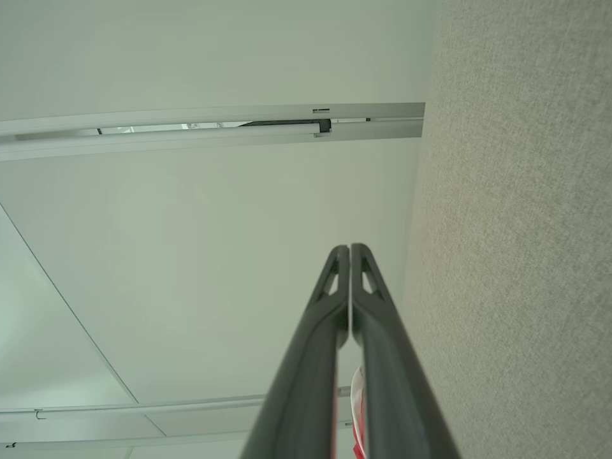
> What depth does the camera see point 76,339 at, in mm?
It's about 992 millimetres away.
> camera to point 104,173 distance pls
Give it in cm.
The depth is 72.3 centimetres.
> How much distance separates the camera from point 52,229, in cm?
About 79.2 centimetres from the camera.
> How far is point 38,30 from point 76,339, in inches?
It comes to 32.3 inches.
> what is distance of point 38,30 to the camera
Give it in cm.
Approximately 59.8 centimetres.
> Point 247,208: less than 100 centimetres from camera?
Yes
